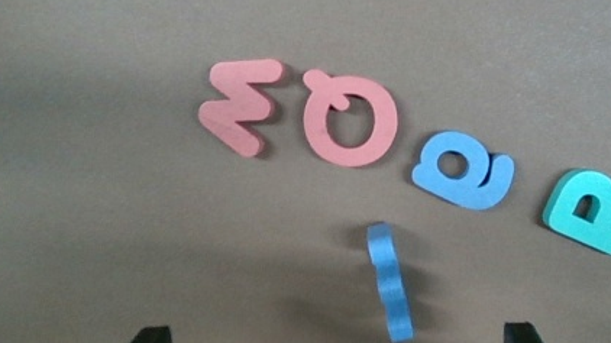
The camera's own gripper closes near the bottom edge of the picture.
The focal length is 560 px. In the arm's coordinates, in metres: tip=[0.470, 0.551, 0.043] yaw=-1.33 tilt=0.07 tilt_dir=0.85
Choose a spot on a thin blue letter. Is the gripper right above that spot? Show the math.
Thin blue letter: pixel (388, 280)
Spot straight below the gripper: (350, 285)
Error right in the picture ≈ 0.015 m
Error up in the picture ≈ 0.009 m
Picture right, in the arm's axes = (cos(yaw), sin(yaw)) = (cos(-1.33), sin(-1.33)) = (0.238, -0.971)
Picture up, in the arm's axes = (-sin(yaw), cos(yaw)) = (0.971, 0.238)
Move = error right × picture right + error up × picture up = 0.015 × (0.238, -0.971) + 0.009 × (0.971, 0.238) = (0.012, -0.012) m
New position = tip + move = (0.470, 0.551) + (0.012, -0.012) = (0.482, 0.539) m
Distance to move = √(0.012² + (-0.012)²) = 0.017 m
Lined up (within 0.02 m)? 0.017 < 0.02, so yes
